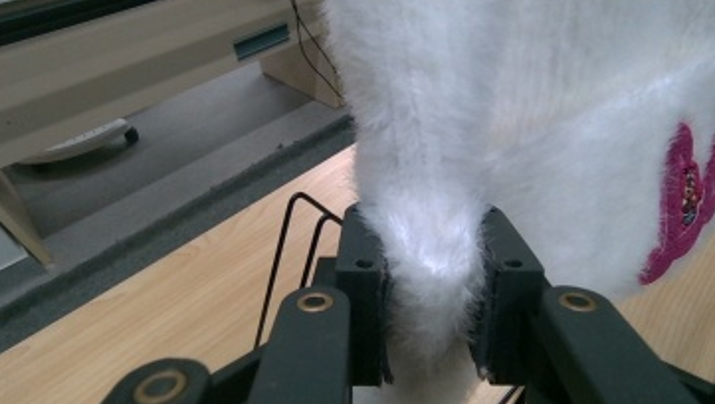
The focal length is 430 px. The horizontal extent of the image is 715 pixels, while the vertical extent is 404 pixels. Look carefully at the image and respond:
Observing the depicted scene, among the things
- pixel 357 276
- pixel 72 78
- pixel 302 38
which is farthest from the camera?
pixel 302 38

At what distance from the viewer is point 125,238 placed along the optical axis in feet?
4.43

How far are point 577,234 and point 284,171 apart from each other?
1.46 metres

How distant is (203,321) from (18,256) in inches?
45.45

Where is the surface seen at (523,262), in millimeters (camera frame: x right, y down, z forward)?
(31, 11, 77)

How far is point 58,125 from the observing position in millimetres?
1175

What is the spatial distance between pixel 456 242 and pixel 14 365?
0.46 m

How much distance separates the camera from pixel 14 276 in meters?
1.24

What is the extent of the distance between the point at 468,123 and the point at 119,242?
4.813ft

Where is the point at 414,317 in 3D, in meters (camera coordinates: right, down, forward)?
(0.012, 0.024, 0.087)

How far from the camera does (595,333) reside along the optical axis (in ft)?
0.20

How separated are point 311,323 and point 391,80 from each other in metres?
0.05

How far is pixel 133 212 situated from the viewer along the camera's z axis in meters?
1.44

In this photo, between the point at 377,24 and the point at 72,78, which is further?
the point at 72,78

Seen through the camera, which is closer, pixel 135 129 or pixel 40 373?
pixel 40 373

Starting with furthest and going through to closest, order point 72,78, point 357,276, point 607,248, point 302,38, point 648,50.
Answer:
point 302,38 → point 72,78 → point 607,248 → point 648,50 → point 357,276

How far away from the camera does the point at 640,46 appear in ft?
0.39

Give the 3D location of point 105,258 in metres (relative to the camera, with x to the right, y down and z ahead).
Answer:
(-0.750, 0.169, 1.304)

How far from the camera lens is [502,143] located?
10.5 cm

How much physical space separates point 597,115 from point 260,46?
4.897 feet

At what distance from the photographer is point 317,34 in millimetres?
1605

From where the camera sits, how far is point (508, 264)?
78 millimetres

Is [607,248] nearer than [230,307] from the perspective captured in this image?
Yes
